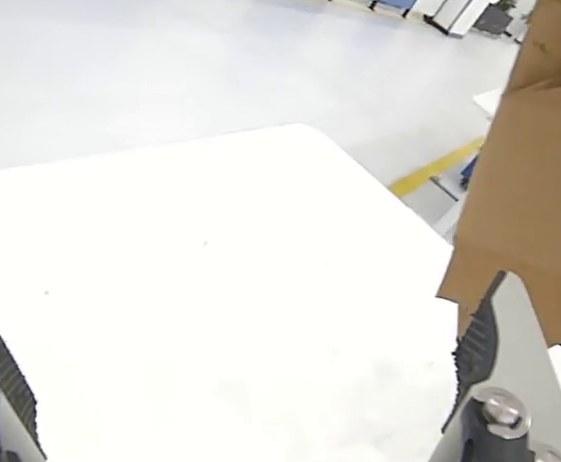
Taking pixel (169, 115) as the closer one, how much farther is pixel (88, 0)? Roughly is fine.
0.4 metres
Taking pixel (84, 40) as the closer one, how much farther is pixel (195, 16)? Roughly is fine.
1.0 metres
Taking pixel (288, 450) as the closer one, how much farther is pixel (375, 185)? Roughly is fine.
0.5 metres
